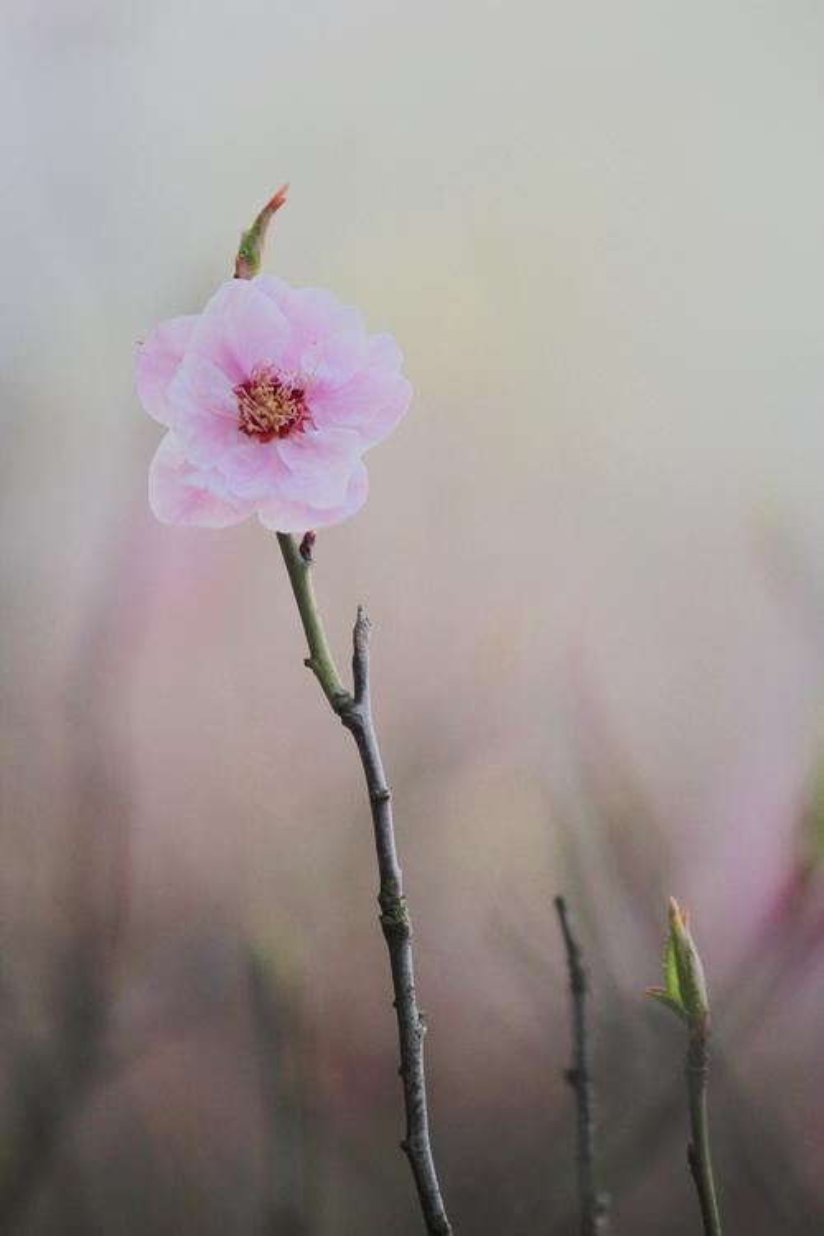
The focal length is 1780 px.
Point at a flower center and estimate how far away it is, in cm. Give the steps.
Location: (271, 406)
Edge pixels: (246, 379), (295, 430)
Apparent span = √((295 - 246)² + (430 - 379)²) = 71 px
Real span ≈ 1.0 cm
Depth = focal length · real span / apparent span = 1780 · 1.0 / 71 = 25.1 cm
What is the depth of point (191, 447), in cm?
24.5
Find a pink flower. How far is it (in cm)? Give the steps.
Location: (266, 407)
Edge pixels: (150, 480), (388, 335)
Apparent span = √((388 - 150)² + (480 - 335)²) = 279 px
Real span ≈ 3.9 cm
Depth = focal length · real span / apparent span = 1780 · 3.9 / 279 = 24.9 cm
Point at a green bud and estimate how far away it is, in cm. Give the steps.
Location: (683, 974)
Edge pixels: (671, 897), (694, 1032)
Apparent span = √((694 - 671)² + (1032 - 897)²) = 137 px
Real span ≈ 1.8 cm
Depth = focal length · real span / apparent span = 1780 · 1.8 / 137 = 23.4 cm
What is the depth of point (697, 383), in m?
0.33
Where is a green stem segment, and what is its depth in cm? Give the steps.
Location: (313, 622)
Edge pixels: (285, 533), (340, 714)
Apparent span = √((340 - 285)² + (714 - 533)²) = 189 px
Real span ≈ 2.5 cm
Depth = focal length · real span / apparent span = 1780 · 2.5 / 189 = 23.5 cm
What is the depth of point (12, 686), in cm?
32.0
